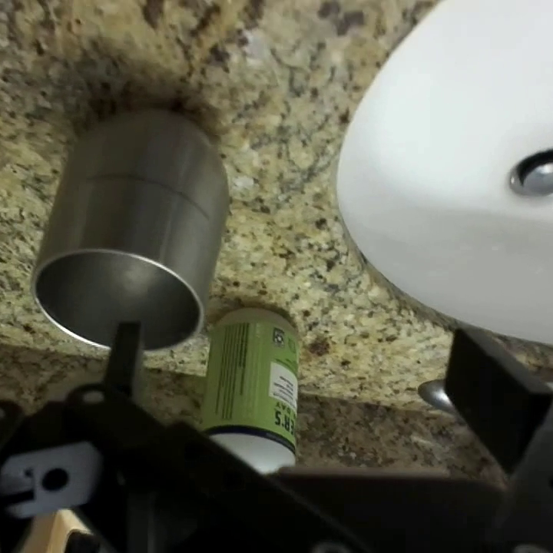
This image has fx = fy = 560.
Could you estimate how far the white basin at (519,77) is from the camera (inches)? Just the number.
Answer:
10.6
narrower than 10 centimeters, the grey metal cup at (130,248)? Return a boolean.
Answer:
True
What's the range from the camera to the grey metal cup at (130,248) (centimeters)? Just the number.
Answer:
23.2
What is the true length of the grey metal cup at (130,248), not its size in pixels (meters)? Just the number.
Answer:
0.124
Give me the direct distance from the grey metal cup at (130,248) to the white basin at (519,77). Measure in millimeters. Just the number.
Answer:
202
